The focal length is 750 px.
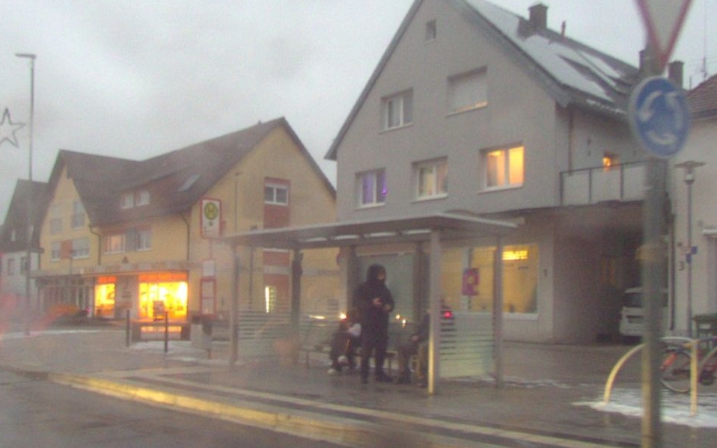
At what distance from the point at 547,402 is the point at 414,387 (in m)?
2.22

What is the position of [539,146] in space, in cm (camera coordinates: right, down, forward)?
(551, -228, 2427)

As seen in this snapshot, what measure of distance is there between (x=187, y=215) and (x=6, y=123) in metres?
19.8

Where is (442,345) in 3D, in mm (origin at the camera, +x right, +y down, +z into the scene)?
(1085, 1562, 9919)

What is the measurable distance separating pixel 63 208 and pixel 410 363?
161ft

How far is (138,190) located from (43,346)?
2970cm

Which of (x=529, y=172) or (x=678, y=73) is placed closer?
(x=678, y=73)

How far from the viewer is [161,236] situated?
43297 mm

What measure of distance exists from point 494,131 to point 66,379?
1771 cm

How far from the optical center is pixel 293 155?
46.5 m

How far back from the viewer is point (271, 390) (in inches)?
380

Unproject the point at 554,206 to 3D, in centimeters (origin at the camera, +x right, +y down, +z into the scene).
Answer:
(586, -49, 2368)

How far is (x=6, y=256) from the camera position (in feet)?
218

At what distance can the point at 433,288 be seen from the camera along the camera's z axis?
12.1 m

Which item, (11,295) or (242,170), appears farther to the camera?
(11,295)

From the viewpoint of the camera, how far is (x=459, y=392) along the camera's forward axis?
10.2m

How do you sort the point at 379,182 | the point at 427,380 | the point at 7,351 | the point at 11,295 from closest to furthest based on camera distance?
1. the point at 427,380
2. the point at 7,351
3. the point at 379,182
4. the point at 11,295

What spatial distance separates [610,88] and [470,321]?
5.17 meters

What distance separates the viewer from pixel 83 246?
5149 cm

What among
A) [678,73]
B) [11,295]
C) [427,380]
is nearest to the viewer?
[678,73]

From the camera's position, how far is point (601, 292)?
2548cm

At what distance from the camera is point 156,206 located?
147ft
